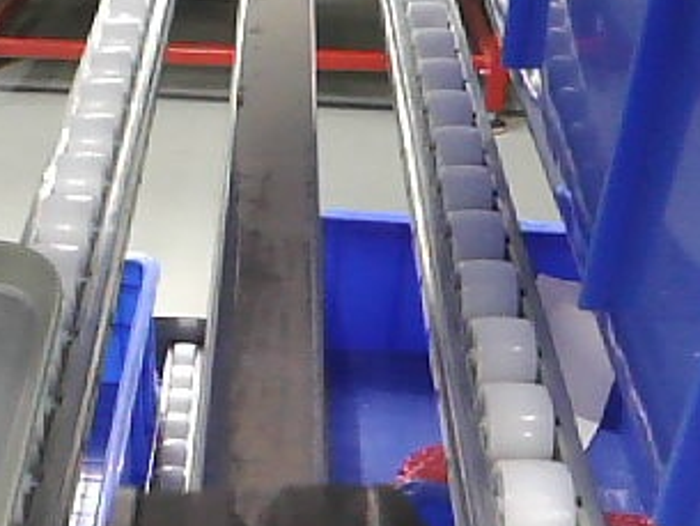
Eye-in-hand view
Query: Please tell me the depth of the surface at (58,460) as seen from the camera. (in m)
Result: Approx. 0.383 metres
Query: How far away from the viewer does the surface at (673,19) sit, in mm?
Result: Approx. 336 millimetres
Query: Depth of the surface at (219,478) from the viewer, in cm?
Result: Approx. 34.8 centimetres
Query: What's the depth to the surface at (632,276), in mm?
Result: Approx. 375 millimetres
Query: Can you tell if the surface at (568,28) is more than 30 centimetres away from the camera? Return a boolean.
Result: True
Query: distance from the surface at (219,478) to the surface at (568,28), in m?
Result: Approx. 0.248 metres
